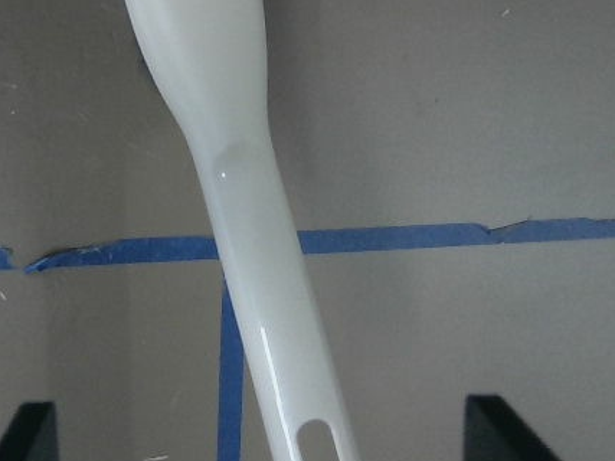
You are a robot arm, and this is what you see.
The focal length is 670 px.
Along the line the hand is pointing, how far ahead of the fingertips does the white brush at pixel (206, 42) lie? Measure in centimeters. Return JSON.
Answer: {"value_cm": 3.2}
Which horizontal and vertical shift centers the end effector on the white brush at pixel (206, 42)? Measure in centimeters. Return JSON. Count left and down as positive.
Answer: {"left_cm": 1.2, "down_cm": -9.2}
